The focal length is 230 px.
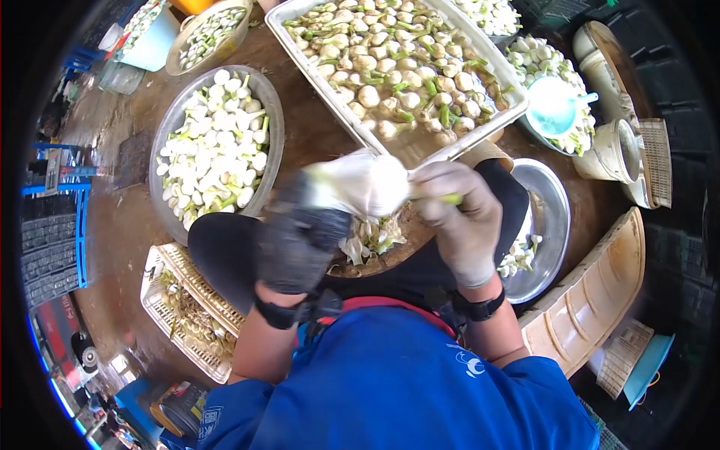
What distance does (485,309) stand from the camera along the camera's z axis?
25.6 centimetres

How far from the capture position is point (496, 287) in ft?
0.827

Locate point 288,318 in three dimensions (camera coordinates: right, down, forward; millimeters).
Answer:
(-95, 98, 237)

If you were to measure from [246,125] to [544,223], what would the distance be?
4.174 ft

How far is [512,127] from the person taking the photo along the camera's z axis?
77.4 cm

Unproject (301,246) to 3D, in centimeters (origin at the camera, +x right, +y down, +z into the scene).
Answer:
(-6.3, 1.2, 19.8)

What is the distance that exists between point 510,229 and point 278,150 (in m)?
0.641

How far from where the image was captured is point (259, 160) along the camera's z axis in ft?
2.115

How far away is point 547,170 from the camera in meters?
0.687

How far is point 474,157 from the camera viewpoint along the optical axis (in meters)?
0.630

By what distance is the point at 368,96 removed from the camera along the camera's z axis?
48.9 centimetres

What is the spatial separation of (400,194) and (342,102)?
1.198 feet

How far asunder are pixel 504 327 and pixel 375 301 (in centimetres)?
21.3

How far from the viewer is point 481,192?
19.0 cm

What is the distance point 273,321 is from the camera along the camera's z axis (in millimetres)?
234

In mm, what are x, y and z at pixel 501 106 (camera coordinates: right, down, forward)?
(378, -367, 516)
